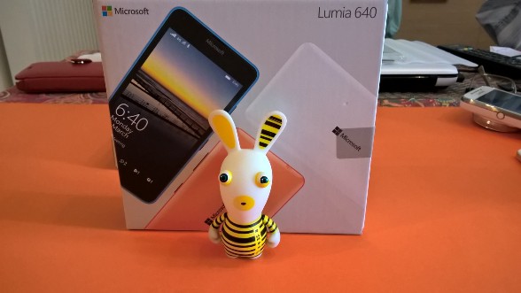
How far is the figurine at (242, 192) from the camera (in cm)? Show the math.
Endpoints: (231, 116), (226, 253)
True span: about 8.1 cm
Apparent span = sqrt((231 - 226)^2 + (253 - 116)^2) = 137 px
Focal length: about 430 px
Distance = focal length * true span / apparent span = 430 * 8.1 / 137 = 25.4 cm
